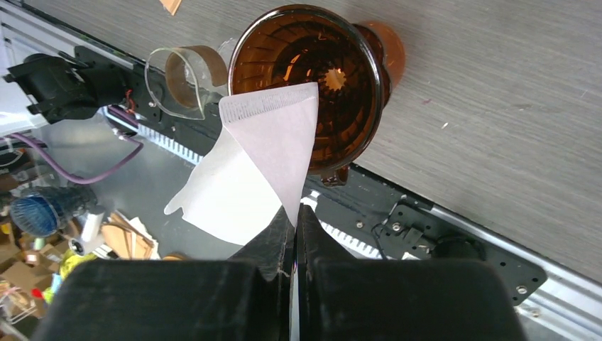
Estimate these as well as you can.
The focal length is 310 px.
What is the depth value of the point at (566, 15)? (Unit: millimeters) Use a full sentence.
The point at (566, 15) appears at a camera distance of 280 millimeters.

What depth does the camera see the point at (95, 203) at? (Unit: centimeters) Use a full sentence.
In this image, the depth of the point at (95, 203) is roughly 72.4 centimeters.

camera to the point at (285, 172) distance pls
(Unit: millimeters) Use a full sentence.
From where the picture was taken, the point at (285, 172) is about 123 millimeters away.

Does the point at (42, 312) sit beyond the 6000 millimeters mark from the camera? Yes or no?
No.

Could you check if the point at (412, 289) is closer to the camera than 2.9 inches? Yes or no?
Yes.

